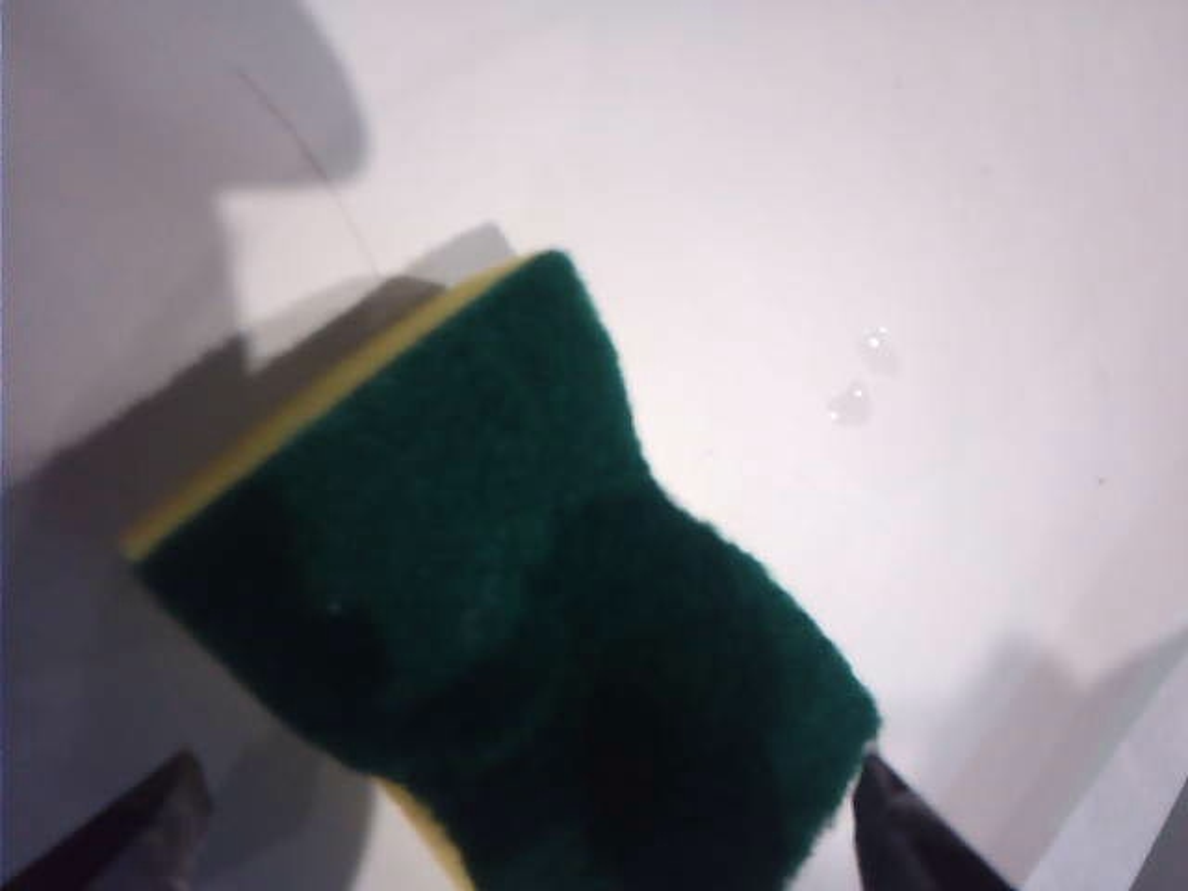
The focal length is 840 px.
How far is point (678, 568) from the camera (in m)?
0.13
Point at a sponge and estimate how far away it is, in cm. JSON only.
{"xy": [439, 561], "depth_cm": 10.8}
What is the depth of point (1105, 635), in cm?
24.4
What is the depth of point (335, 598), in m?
0.10
